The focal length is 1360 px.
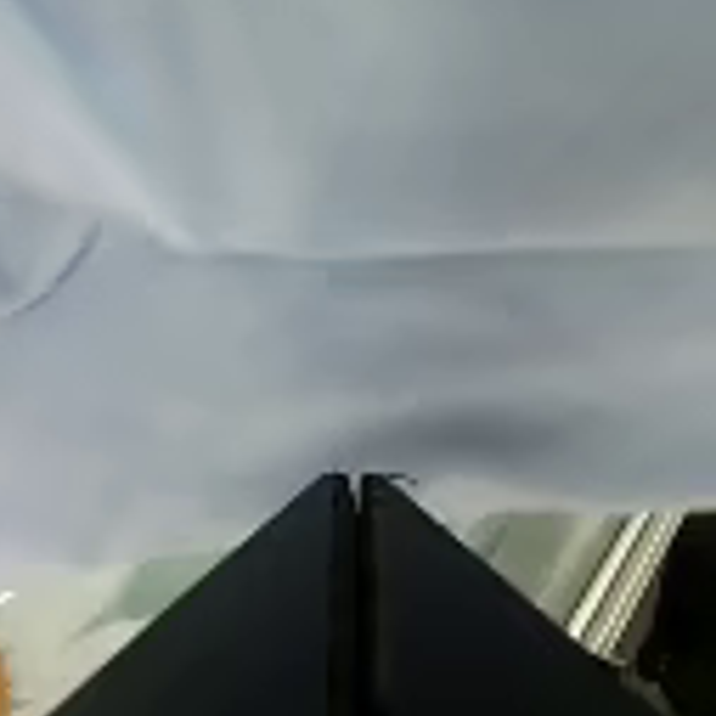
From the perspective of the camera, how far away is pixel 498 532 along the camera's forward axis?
0.437m

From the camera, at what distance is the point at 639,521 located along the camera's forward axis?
0.505m

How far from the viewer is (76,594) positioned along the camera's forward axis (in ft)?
1.026

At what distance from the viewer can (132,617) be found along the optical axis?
0.327m

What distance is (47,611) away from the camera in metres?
0.307
